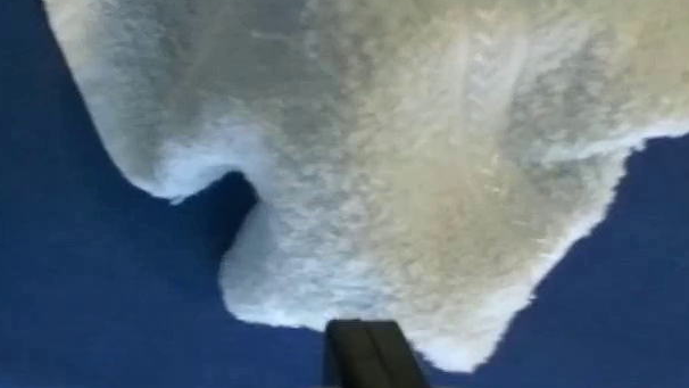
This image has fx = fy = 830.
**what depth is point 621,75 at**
218 millimeters

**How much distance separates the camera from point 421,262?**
235 millimeters

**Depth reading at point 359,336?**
158 millimeters

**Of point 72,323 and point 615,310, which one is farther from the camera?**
Point 615,310

